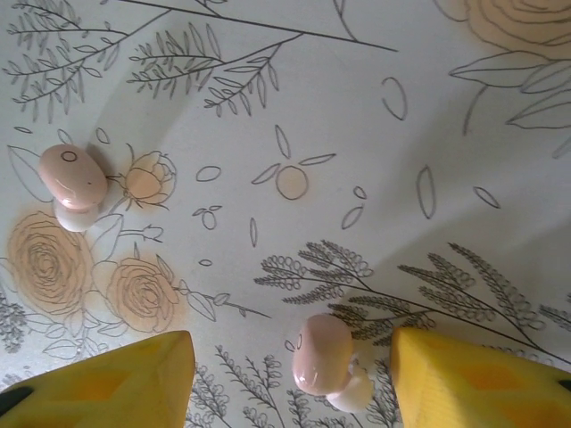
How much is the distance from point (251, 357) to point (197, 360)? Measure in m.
about 0.020 m
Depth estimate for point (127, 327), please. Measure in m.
about 0.121 m
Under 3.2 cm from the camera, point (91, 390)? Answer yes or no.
no
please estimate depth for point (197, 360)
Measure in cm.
about 11.5 cm
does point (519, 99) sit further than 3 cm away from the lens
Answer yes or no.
yes
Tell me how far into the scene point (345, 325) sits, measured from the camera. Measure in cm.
about 9.3 cm
